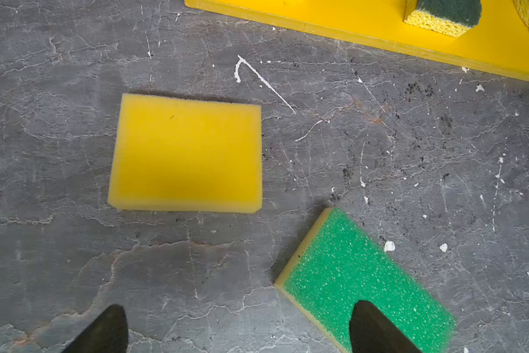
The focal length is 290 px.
depth of the green sponge located at (363, 285):
202 millimetres
TCP lateral offset to the green sponge located at (363, 285):
right: 88 millimetres
